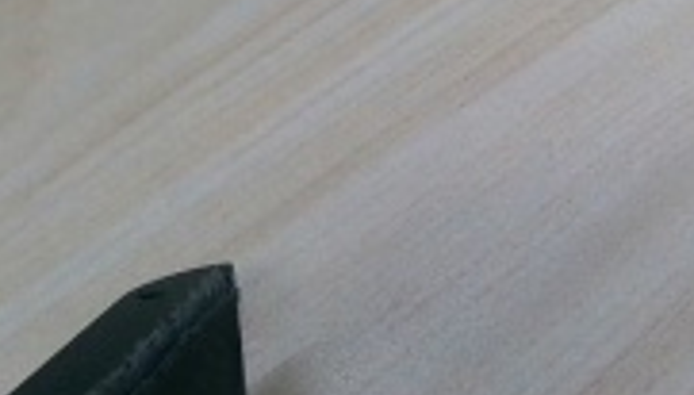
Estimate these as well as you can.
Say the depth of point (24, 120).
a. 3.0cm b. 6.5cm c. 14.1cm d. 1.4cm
c
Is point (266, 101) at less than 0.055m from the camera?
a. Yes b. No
b
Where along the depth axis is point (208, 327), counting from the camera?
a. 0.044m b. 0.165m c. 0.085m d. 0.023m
c
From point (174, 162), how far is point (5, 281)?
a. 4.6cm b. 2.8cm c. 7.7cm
b
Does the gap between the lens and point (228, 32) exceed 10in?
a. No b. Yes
a
